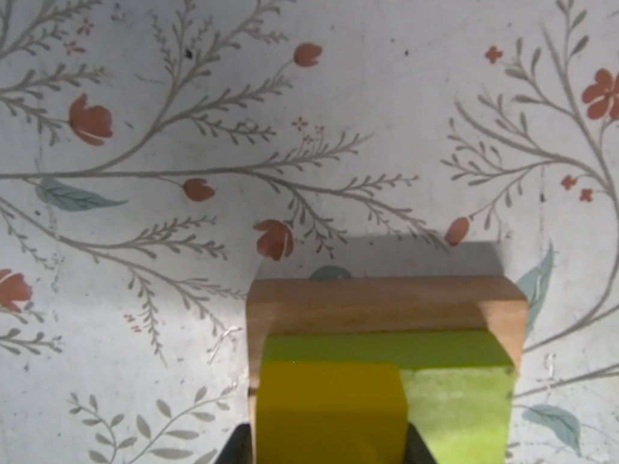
If you average the pixel positions of the green block @ [456, 418] and the yellow block @ [329, 455], is the result to the left or right of the green block @ [456, 418]?
=> left
Suppose the image were accidentally flipped horizontally. Would the yellow block @ [329, 455] then show up to the right or left of the green block @ [456, 418]?
=> right
